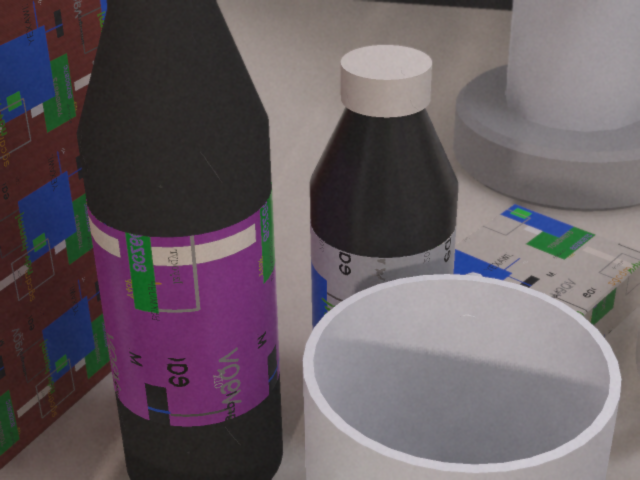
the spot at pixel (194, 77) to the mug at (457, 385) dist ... 5.5 inches.
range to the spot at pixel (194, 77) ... 11.9 inches.
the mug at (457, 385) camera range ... 14.2 inches.
